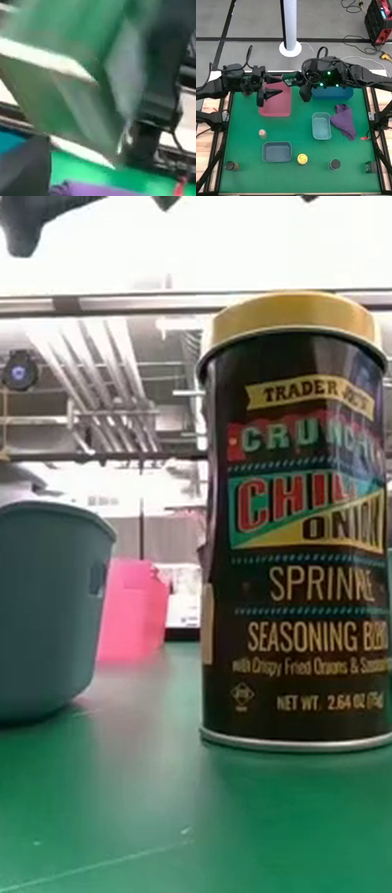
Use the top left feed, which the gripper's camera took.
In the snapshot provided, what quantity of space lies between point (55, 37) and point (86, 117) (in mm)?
27

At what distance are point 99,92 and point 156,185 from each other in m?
0.62

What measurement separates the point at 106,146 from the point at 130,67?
0.089 feet

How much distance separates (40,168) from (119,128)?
0.115ft

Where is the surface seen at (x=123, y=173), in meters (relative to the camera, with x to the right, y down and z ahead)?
(0.044, 0.126, 0.701)

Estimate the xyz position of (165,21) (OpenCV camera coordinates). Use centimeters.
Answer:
(2.3, -2.6, 13.6)

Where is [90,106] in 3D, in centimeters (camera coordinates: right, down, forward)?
(-0.2, 0.2, 11.3)

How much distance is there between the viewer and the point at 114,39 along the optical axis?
10.6 cm

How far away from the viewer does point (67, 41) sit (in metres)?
0.10

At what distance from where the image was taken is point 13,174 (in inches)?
3.24

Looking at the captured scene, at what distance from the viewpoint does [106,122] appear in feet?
0.39

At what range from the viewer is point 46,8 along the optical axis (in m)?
0.11

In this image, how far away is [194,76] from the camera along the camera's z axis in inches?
40.09

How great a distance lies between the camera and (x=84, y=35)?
102 millimetres

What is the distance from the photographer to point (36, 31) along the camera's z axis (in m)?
0.10

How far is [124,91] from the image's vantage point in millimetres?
121
